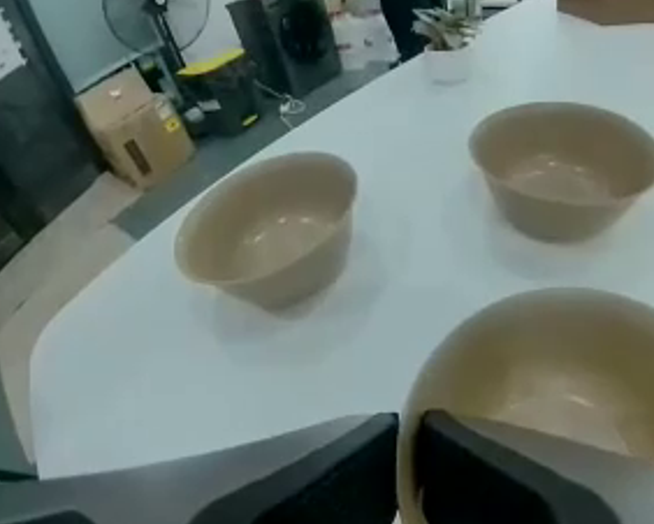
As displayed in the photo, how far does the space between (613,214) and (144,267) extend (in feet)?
1.167

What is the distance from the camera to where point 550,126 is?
206mm

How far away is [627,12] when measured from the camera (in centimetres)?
39.3

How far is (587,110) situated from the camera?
7.32 inches

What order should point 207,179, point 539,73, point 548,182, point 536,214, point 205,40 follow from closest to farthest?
point 536,214 → point 548,182 → point 539,73 → point 207,179 → point 205,40

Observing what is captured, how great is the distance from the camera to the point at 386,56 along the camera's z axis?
9.618 ft

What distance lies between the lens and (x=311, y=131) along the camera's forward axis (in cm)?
39.3

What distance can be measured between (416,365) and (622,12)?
2.347ft

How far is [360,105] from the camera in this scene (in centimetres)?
40.8

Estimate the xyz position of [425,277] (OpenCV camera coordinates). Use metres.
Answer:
(0.058, 0.009, 0.205)

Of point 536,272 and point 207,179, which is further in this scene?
point 207,179

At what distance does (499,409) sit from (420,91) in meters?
0.381

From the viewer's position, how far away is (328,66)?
9.041ft

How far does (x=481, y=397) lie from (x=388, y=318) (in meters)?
0.079

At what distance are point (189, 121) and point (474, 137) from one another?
2.859 meters

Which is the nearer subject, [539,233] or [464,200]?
[539,233]

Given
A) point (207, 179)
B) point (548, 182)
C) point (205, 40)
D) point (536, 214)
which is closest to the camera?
point (536, 214)

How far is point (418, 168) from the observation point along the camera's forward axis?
0.925 feet

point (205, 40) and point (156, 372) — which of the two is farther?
point (205, 40)

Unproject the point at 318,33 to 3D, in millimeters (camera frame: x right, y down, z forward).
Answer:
(-134, -1830, 2564)

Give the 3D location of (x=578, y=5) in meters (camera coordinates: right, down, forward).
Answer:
(0.451, -0.494, 0.458)

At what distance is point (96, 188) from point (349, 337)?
10.324ft

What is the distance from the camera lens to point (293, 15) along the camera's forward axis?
235.5 centimetres
